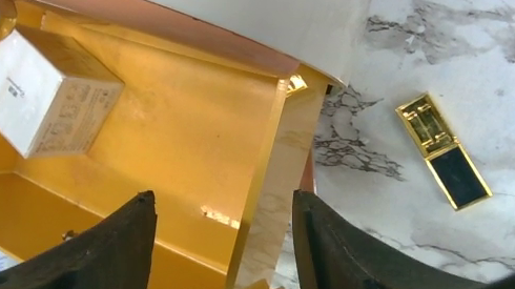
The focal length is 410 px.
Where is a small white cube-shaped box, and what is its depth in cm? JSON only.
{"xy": [45, 93], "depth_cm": 22.1}
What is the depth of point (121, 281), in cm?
10.7
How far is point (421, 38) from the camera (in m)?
0.28
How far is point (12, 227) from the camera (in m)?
0.23
